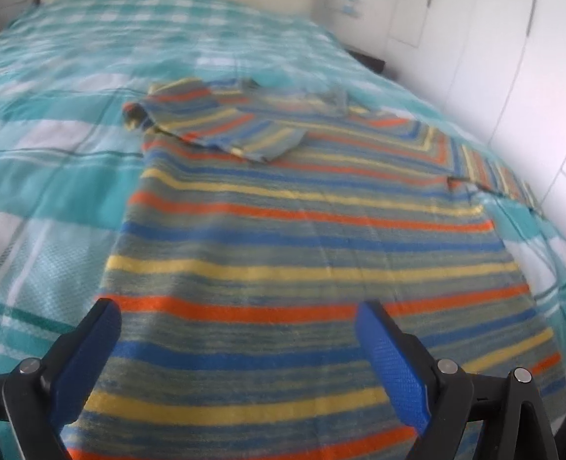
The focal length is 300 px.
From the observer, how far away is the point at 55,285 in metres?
0.133

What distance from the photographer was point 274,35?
1.139m

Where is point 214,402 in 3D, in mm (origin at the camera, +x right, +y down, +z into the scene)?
(-27, 74, 113)

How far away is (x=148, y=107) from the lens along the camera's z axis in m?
0.274

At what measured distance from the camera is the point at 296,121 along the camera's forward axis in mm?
369

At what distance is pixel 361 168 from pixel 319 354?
0.217 m

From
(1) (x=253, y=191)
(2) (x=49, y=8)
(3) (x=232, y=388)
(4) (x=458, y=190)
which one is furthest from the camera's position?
(2) (x=49, y=8)

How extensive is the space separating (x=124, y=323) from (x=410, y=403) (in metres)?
0.123

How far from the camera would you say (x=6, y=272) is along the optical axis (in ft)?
0.403

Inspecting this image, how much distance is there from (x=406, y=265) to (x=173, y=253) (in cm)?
16.0

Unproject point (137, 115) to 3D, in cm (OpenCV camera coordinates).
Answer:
(-15.3, -12.4, 28.3)

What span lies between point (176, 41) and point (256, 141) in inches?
29.73

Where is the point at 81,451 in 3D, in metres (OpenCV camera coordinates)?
(-0.073, 0.090, 0.075)

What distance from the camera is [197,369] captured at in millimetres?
121

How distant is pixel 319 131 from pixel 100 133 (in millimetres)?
254

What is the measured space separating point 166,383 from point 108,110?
323 millimetres

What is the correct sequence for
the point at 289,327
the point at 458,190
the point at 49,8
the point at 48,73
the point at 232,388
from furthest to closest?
the point at 49,8, the point at 48,73, the point at 458,190, the point at 289,327, the point at 232,388

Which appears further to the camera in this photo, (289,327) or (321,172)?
(321,172)

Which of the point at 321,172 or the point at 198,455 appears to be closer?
the point at 198,455

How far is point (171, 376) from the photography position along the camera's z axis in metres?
0.114

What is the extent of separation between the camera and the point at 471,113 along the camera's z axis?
1.210 m

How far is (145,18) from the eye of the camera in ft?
3.365

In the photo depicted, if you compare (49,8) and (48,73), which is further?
(49,8)
